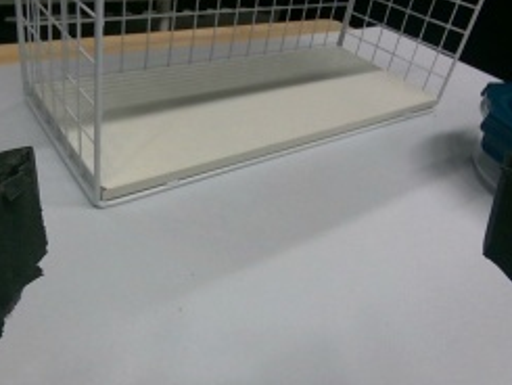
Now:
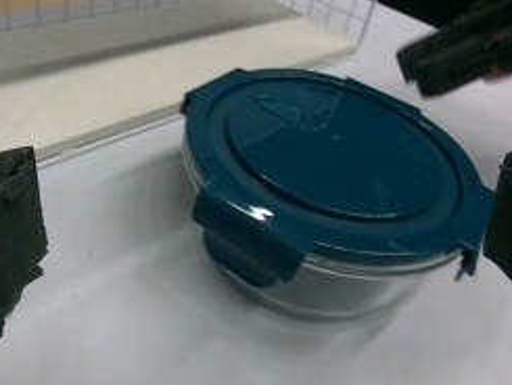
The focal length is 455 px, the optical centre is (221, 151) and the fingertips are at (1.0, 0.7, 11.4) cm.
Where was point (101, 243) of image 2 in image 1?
[201, 265]
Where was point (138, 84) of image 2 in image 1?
[233, 126]
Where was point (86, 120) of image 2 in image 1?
[188, 155]
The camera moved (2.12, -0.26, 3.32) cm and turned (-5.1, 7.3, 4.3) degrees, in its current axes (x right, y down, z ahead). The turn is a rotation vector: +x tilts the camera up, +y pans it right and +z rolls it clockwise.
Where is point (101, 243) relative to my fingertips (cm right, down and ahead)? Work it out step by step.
Same point in image 1: (201, 265)
Lens distortion: small
Corrected for the turn = (201, 265) rotated by (5.1, -7.3, -4.3) degrees = (150, 227)
Shift in x = 150 - 101 = 49 px
Pixels from centre = 150 - 221 = -71 px
Depth = (focal length * move right - pixels from centre * move ahead) / shift = (455 * 2.12 - (-71) * 3.32) / 49 = (964.6 - (-235.72)) / 49 = 1200.32 / 49 = 24.5 cm
Right of the camera = (x - centre x) * depth / focal length = (101 - 221) * 24.5 / 455 = -6.5 cm
Down from the camera = (y - centre y) * depth / focal length = (243 - 151) * 24.5 / 455 = 5.0 cm
Offset = (right, down, depth) - fingertips = (-6.5, 5.0, 24.5) - (1.0, 0.7, 11.4) = (-7.5, 4.3, 13.1) cm
Between the fingers? no
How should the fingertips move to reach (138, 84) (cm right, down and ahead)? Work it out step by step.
Same point in image 1: (233, 126)
Lens distortion: small
Corrected for the turn = (233, 126) rotated by (5.1, -7.3, -4.3) degrees = (171, 86)
Shift in x = 171 - 138 = 33 px
Pixels from centre = 171 - 221 = -50 px
Depth = (focal length * move right - pixels from centre * move ahead) / shift = (455 * 2.12 - (-50) * 3.32) / 33 = (964.6 - (-166)) / 33 = 1130.6 / 33 = 34.3 cm
Right of the camera = (x - centre x) * depth / focal length = (138 - 221) * 34.3 / 455 = -6.3 cm
Down from the camera = (y - centre y) * depth / focal length = (84 - 151) * 34.3 / 455 = -5.1 cm
Offset = (right, down, depth) - fingertips = (-6.3, -5.1, 34.3) - (1.0, 0.7, 11.4) = (-7.3, -5.8, 22.9) cm
Between the fingers? no
